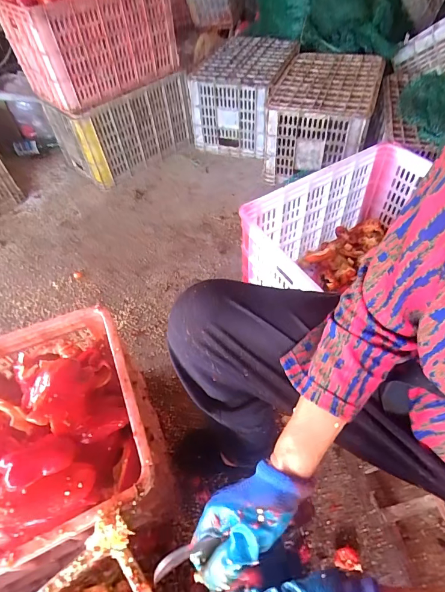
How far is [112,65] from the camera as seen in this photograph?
115.4 cm

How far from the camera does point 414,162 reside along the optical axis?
944 millimetres

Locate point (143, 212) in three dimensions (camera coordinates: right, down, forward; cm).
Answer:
(-30.0, -31.6, 131.6)

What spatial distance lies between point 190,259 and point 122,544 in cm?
84.3

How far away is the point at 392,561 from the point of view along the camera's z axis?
606mm

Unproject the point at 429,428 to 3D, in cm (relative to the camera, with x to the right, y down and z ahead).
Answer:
(21.8, 13.9, 36.5)

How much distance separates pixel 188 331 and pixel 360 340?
7.76 inches

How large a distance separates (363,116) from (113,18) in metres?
0.82

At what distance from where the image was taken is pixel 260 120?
4.667ft

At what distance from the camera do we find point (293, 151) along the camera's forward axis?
1.26 metres

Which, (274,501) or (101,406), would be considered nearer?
(274,501)

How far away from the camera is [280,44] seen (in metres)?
1.65

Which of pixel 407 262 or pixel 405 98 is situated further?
pixel 405 98

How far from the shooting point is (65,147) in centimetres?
142.7

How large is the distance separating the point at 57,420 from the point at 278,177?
117.2cm

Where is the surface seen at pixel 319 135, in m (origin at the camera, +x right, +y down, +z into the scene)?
(0.335, -0.555, 1.198)

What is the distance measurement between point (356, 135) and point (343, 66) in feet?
1.53

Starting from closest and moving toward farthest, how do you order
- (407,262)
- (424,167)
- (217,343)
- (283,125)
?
(407,262), (217,343), (424,167), (283,125)

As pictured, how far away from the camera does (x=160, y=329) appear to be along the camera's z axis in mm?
972

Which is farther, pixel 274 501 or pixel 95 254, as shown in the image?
pixel 95 254

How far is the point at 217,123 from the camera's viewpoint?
151.1 cm

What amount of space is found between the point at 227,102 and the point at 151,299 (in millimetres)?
934

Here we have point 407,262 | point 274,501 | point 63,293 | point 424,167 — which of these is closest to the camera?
point 407,262
